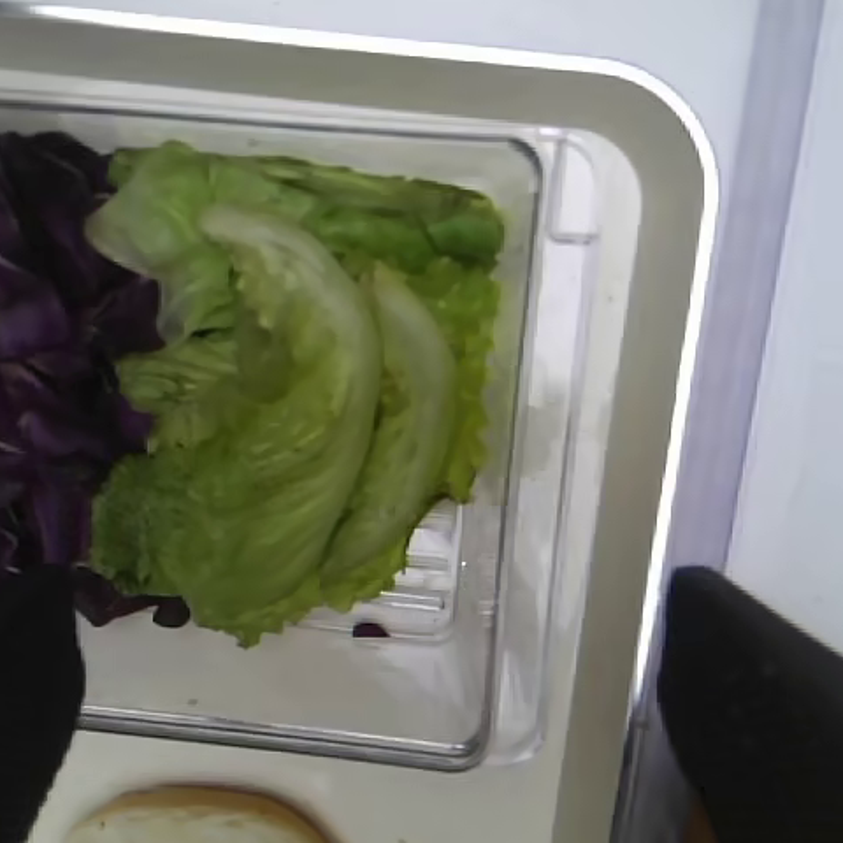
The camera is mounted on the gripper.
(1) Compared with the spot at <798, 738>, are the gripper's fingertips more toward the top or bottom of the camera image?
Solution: The gripper's fingertips are nearer the top of the camera image than the spot at <798, 738>.
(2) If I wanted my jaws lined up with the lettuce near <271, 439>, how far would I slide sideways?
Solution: It comes to 2.2 cm left.
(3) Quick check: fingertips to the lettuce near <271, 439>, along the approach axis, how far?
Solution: Approx. 7.8 cm.
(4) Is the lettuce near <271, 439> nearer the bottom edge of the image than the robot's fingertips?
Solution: No.
